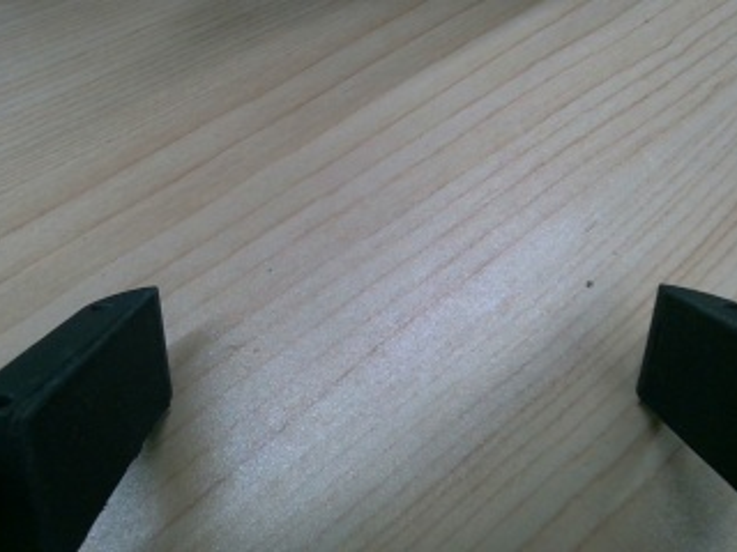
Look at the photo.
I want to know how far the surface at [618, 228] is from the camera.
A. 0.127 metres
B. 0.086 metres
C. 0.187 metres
A
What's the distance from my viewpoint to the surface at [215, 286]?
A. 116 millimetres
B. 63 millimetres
A
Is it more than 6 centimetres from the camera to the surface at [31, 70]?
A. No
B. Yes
B
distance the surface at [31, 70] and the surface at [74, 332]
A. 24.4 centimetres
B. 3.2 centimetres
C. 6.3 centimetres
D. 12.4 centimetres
D
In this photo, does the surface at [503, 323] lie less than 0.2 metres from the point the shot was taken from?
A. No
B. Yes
B
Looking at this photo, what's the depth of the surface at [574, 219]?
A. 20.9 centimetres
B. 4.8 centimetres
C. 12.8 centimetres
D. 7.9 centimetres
C
